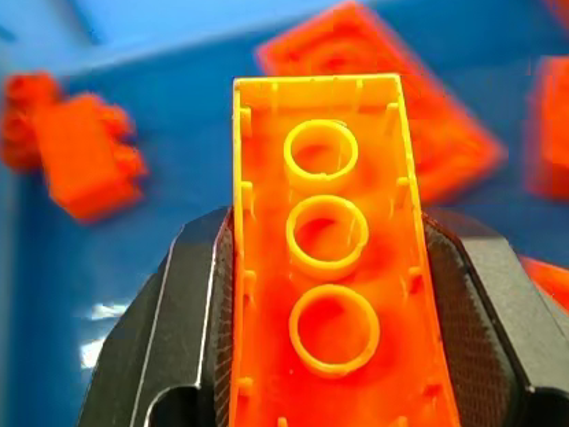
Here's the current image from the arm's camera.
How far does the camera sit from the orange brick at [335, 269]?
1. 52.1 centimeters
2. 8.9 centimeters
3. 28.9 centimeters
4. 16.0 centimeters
2.
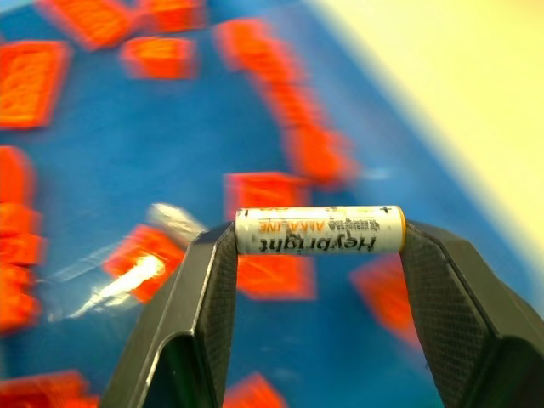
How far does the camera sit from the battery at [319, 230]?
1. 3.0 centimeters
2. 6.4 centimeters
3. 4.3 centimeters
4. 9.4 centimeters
4.
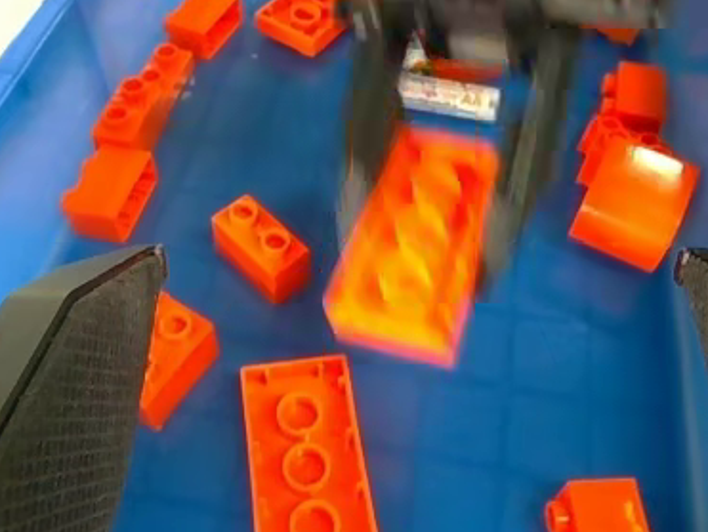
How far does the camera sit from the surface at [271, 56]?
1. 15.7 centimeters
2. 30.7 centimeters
2.
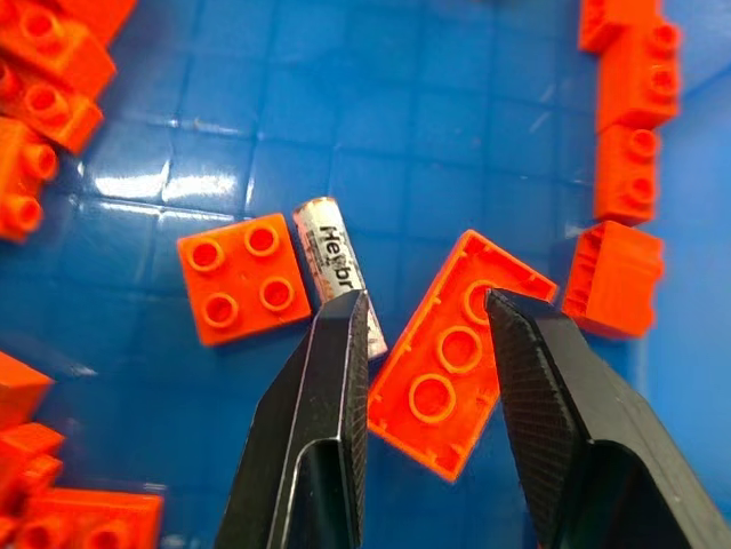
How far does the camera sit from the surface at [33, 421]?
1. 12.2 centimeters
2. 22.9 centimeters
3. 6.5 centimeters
1.
